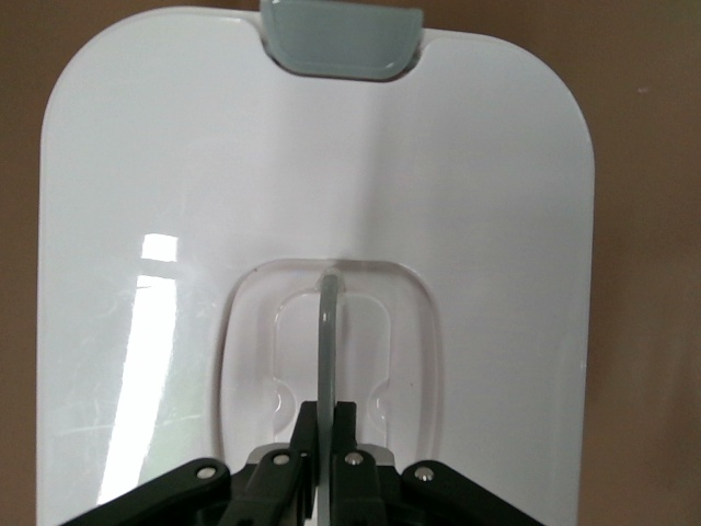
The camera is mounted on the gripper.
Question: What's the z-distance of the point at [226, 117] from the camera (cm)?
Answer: 18.5 cm

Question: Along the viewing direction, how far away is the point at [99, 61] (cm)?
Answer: 17.1 cm

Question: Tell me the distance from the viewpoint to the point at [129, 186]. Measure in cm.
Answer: 17.8 cm

